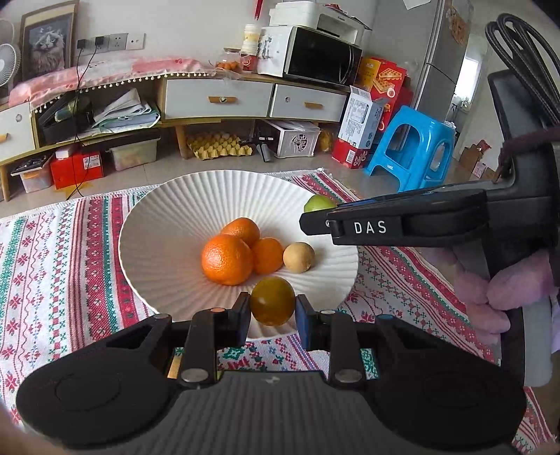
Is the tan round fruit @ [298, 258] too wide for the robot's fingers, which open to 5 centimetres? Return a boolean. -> false
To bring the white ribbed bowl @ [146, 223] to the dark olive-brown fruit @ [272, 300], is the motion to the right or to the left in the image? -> right
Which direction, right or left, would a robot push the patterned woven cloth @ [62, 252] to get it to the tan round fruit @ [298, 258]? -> right
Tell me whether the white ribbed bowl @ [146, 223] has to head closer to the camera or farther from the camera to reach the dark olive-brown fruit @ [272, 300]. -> closer
